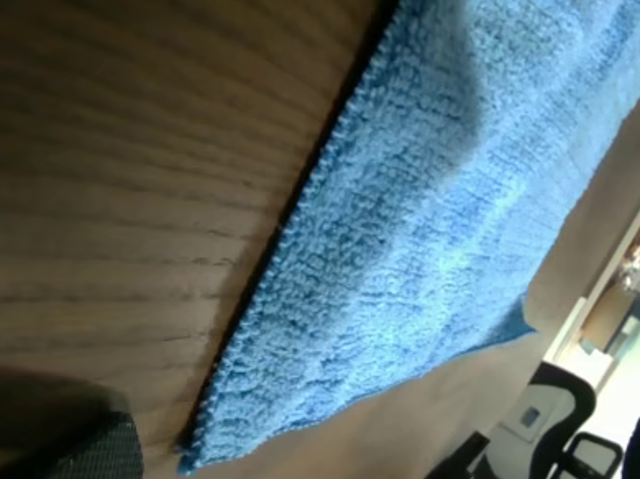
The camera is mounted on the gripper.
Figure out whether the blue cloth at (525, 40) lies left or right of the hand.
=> From the hand's current position, the blue cloth at (525, 40) is to the right.
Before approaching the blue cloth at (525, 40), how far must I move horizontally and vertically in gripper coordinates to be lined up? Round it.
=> The in-plane displacement from the gripper axis to the blue cloth at (525, 40) amounts to 0.04 meters to the right and 0.06 meters up.
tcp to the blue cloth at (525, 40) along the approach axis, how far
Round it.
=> In the pointing direction, the distance still to close between the jaws and the blue cloth at (525, 40) is 0.09 meters.
